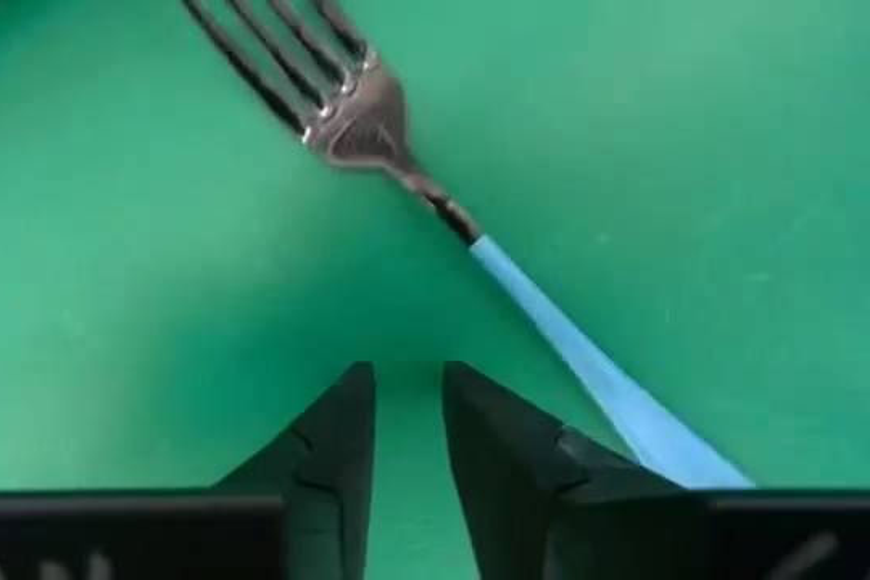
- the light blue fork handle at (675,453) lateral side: Right
